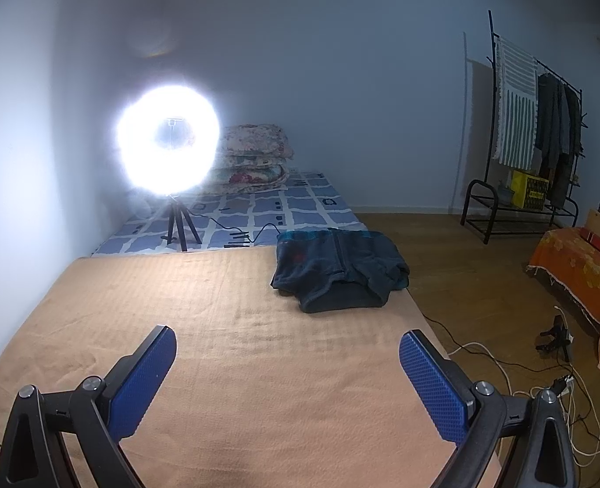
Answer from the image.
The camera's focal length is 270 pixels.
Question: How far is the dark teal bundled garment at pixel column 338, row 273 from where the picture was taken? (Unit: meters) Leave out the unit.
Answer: 0.573

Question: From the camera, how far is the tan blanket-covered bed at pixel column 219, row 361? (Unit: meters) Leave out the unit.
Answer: 0.425

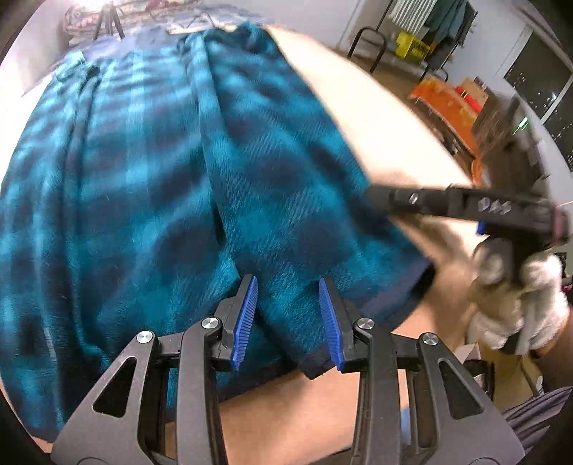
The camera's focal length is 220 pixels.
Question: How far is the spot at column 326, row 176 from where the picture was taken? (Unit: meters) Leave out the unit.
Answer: 0.162

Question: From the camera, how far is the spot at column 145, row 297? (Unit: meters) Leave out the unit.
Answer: 0.100

